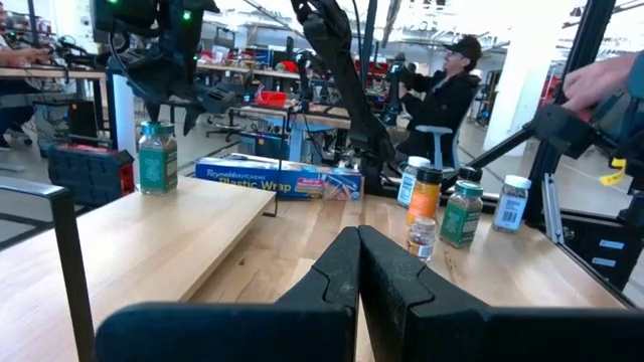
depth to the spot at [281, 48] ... 3.851 metres
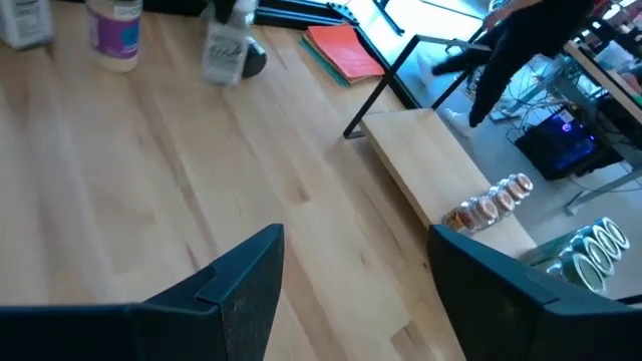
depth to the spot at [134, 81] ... 0.379 metres
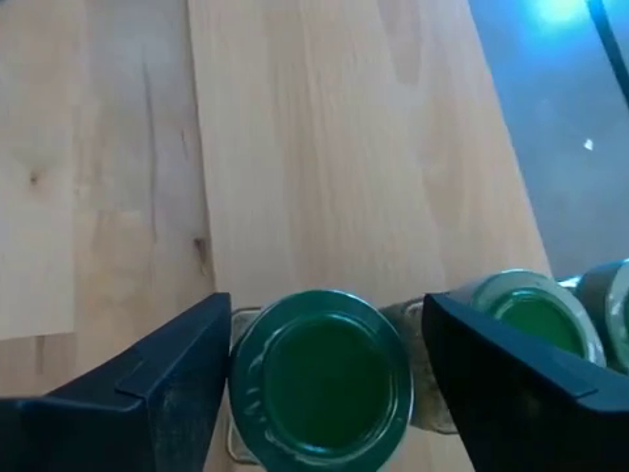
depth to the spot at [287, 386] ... 0.090 metres
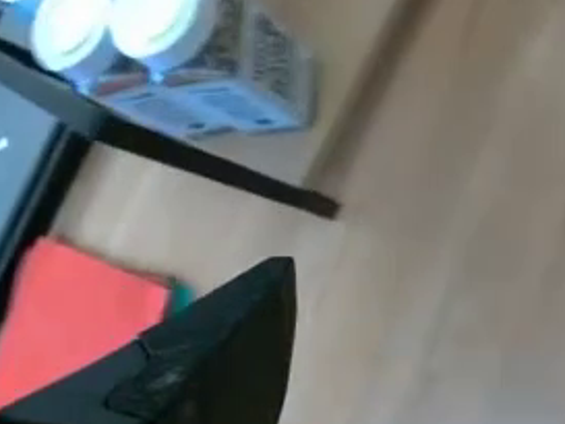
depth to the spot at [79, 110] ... 0.245 metres
